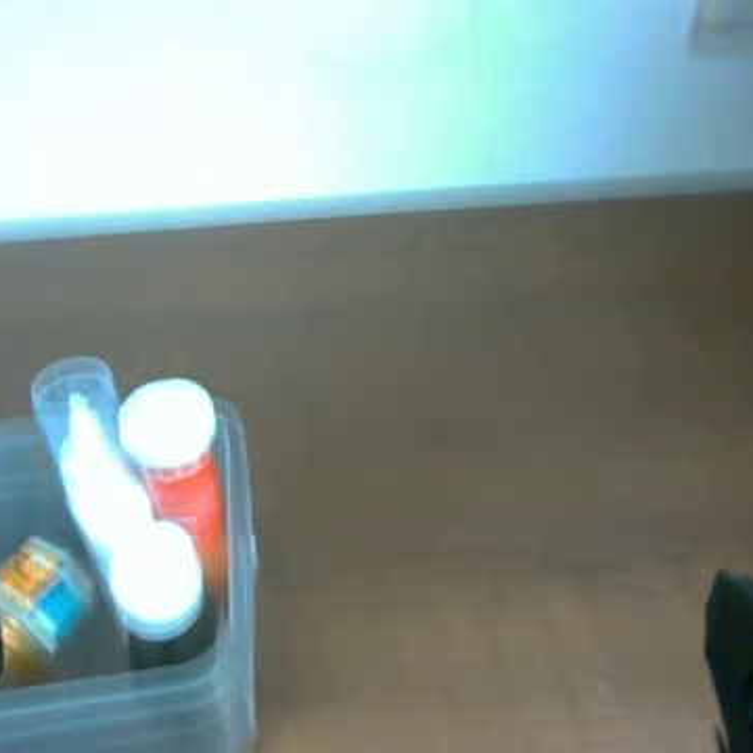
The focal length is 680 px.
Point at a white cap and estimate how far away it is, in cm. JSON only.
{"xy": [166, 419], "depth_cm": 24.7}
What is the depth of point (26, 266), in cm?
60.7
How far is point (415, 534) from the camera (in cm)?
37.0
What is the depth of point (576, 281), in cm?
54.1
